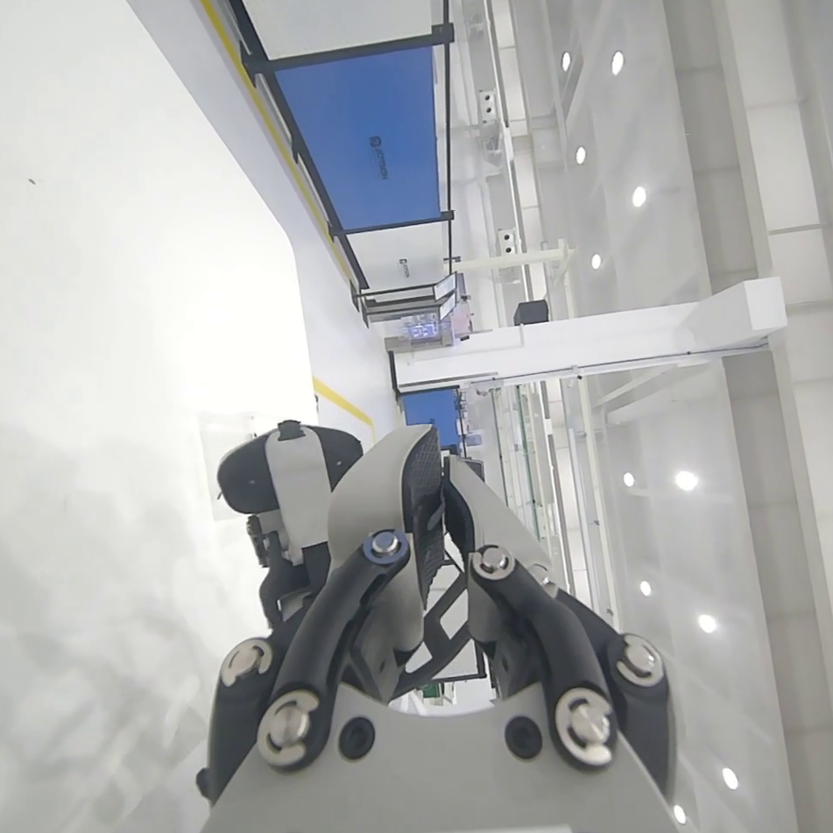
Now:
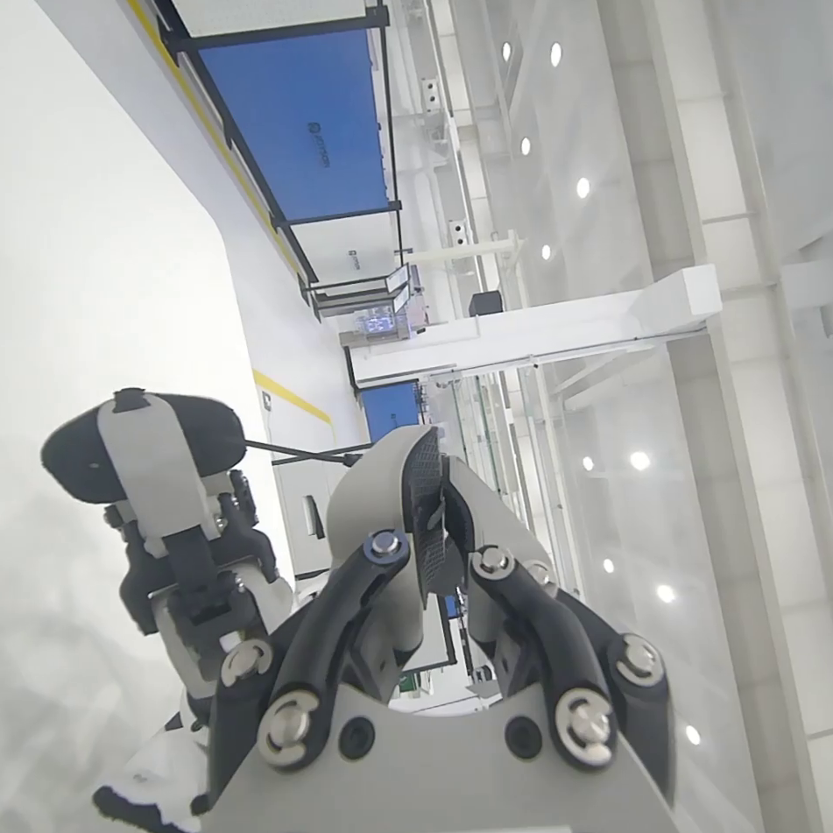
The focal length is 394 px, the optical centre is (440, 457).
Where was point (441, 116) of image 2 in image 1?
[496, 127]
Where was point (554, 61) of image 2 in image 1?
[616, 70]
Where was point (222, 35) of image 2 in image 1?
[298, 57]
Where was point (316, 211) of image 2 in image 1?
[371, 221]
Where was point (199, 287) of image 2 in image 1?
[276, 301]
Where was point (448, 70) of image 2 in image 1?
[506, 81]
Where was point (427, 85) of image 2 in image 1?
[485, 97]
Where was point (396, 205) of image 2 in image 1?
[448, 215]
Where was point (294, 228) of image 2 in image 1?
[350, 237]
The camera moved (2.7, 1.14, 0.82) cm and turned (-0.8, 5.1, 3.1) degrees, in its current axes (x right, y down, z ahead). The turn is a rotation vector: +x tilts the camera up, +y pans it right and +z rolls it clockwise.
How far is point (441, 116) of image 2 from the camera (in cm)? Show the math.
In image 1: (496, 127)
Lens distortion: small
With the camera's turn undone = (496, 127) rotated by (0.8, -5.1, -3.1) degrees = (443, 118)
Shift in x = 443 - 441 = 2 px, too small to triangulate
Depth by eye ≈ 480.8 cm
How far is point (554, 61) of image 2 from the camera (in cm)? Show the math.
In image 1: (616, 70)
Lens distortion: small
With the camera's turn undone = (616, 70) rotated by (0.8, -5.1, -3.1) degrees = (557, 64)
Shift in x = 557 - 554 = 3 px, too small to triangulate
Depth by eye ≈ 380.6 cm
